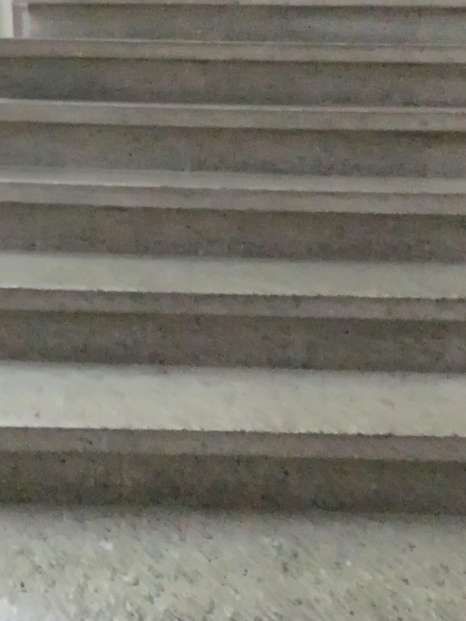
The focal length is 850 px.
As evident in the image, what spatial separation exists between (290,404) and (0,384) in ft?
1.79

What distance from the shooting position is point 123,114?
2293 millimetres

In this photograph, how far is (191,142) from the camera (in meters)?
2.24

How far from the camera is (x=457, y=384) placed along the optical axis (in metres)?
1.57

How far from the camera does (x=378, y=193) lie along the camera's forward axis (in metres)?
1.92

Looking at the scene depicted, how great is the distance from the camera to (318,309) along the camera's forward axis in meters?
1.65

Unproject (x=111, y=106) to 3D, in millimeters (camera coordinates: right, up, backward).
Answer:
(-321, 540, -2324)

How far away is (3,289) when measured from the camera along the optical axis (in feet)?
5.53

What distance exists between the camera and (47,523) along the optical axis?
1.40 m

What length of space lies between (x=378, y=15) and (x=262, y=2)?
0.37m

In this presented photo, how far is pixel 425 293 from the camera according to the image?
5.45 ft

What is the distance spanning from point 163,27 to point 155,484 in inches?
65.8

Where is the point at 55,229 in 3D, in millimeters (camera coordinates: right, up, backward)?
(-401, 182, -1975)

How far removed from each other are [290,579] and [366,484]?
0.84ft

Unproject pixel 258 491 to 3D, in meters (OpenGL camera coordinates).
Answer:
(0.04, -0.31, -1.43)

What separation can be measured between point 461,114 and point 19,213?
1095 mm

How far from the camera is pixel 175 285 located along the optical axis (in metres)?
1.70
